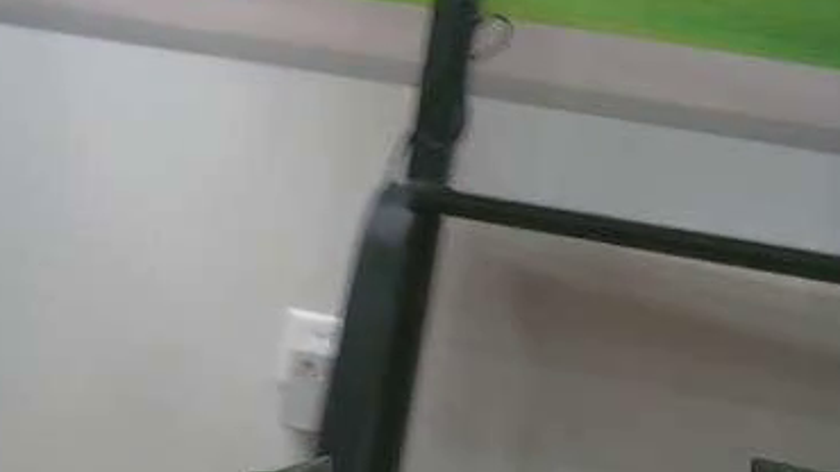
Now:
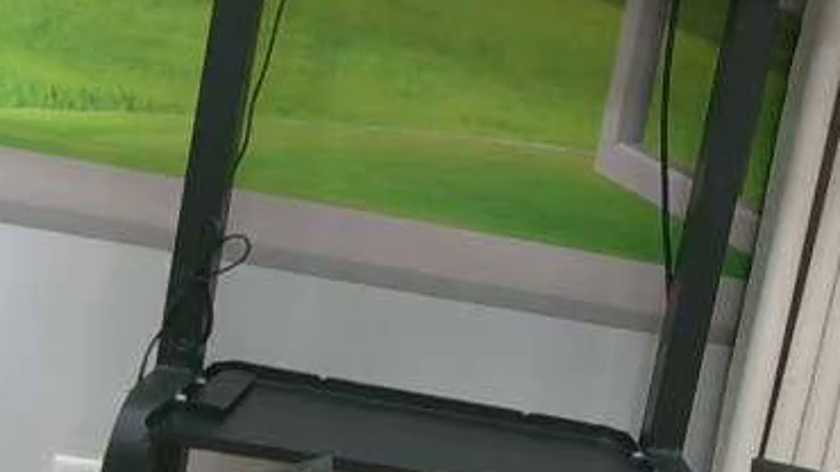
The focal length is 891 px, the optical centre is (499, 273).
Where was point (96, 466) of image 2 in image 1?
[332, 320]
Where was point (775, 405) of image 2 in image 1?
out of view
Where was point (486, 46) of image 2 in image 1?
out of view
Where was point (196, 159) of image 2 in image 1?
out of view
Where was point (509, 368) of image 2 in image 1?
[790, 216]
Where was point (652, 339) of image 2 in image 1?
out of view
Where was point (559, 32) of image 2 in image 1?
out of view
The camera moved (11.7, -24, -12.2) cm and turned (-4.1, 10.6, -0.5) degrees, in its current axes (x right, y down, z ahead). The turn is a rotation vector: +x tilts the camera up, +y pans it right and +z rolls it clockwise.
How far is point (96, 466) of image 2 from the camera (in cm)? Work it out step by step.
In image 1: (332, 320)
Lens distortion: small
Corrected for the turn = (332, 320) rotated by (4.1, -10.6, 0.5) degrees = (153, 255)
Parallax in y = 255 − 466 = -211 px
Pixels from centre = 255 − 273 = -18 px
Depth = (focal length × move down − pixels from centre × move ahead) / parallax = (891 × (-24) − (-18) × (-12.2)) / (-211) = (-21384 − 219.6) / (-211) = -21603.6 / (-211) = 102.4 cm
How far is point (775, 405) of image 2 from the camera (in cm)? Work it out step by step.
In image 1: out of view, so can't triangulate
Depth ≈ 98.6 cm
